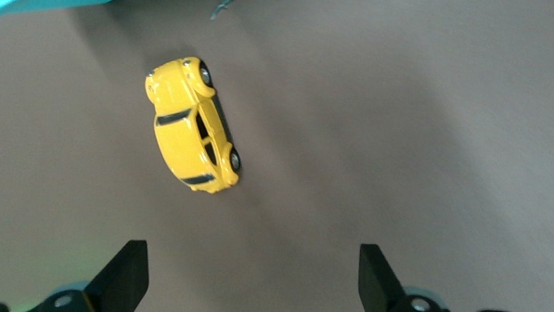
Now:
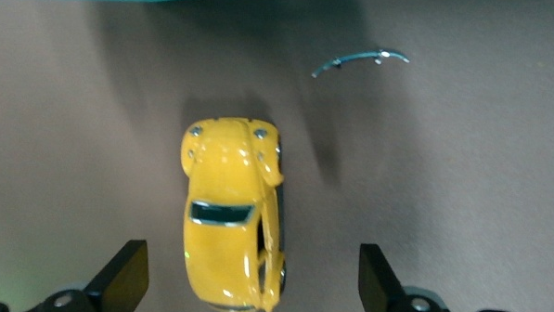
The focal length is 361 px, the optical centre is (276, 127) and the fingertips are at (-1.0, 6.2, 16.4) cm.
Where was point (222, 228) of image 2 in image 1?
[174, 124]
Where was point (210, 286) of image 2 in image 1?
[178, 162]
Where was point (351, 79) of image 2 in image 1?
[234, 14]
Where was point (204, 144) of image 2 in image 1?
[156, 79]
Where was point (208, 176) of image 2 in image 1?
[162, 98]
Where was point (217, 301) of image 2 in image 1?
[187, 175]
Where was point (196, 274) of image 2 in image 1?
[168, 158]
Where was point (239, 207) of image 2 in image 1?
[184, 111]
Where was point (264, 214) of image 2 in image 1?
[201, 112]
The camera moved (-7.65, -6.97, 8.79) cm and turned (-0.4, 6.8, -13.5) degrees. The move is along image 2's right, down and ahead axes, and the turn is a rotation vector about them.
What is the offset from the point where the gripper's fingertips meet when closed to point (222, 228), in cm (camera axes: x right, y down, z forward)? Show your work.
Same point in image 1: (174, 124)
Lens distortion: small
Without the rotation = (174, 124) rotated by (0.4, -6.8, 13.5) degrees = (130, 91)
Shift in y = 91 - 228 = -137 px
Pixels from centre = 91 - 127 = -36 px
Depth = (focal length · move down - pixels from centre · move ahead) / shift = (361 · (-6.97) - (-36) · 8.79) / (-137) = (-2516.17 - (-316.44)) / (-137) = -2199.73 / (-137) = 16.1 cm
Right of the camera = (x - centre x) · depth / focal length = (222 - 276) · 16.1 / 361 = -2.4 cm
Down from the camera = (y - centre y) · depth / focal length = (228 - 127) · 16.1 / 361 = 4.5 cm
Offset = (right, down, depth) - fingertips = (-2.4, 4.5, 16.1) - (-1.0, 6.2, 16.4) = (-1.4, -1.7, -0.3) cm
Would closing now pinch that exact spot? maybe
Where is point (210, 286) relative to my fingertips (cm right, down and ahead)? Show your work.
Same point in image 1: (178, 162)
Lens distortion: small
Without the rotation = (178, 162) rotated by (0.4, -6.8, 13.5) degrees = (125, 131)
Shift in y = 131 - 286 = -155 px
Pixels from centre = 131 - 127 = 4 px
Depth = (focal length · move down - pixels from centre · move ahead) / shift = (361 · (-6.97) - 4 · 8.79) / (-155) = (-2516.17 - 35.16) / (-155) = -2551.33 / (-155) = 16.5 cm
Right of the camera = (x - centre x) · depth / focal length = (210 - 276) · 16.5 / 361 = -3.0 cm
Down from the camera = (y - centre y) · depth / focal length = (286 - 127) · 16.5 / 361 = 7.3 cm
Offset = (right, down, depth) - fingertips = (-3.0, 7.3, 16.5) - (-1.0, 6.2, 16.4) = (-2.0, 1.1, 0.1) cm
Would closing now pinch that exact spot? maybe
